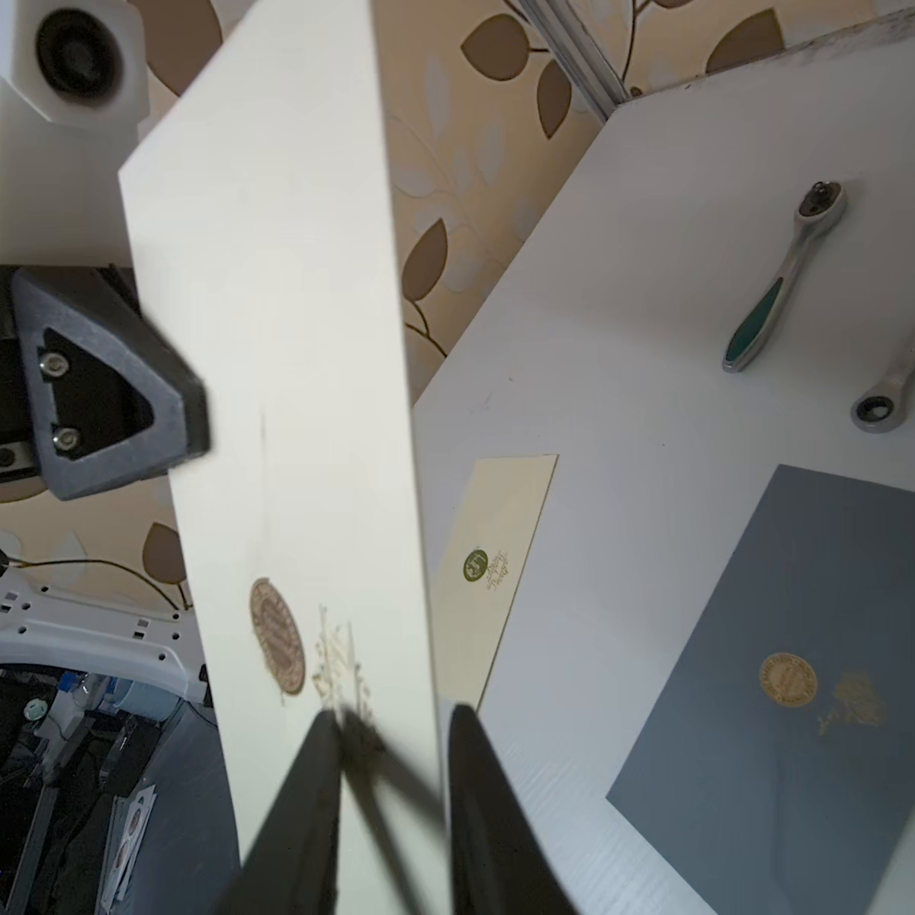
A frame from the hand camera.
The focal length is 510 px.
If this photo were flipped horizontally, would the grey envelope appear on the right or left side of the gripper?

Left

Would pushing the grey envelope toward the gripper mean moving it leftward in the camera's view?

Yes

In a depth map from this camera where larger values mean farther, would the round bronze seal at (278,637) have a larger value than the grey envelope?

No

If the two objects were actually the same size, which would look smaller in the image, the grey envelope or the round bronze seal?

The grey envelope

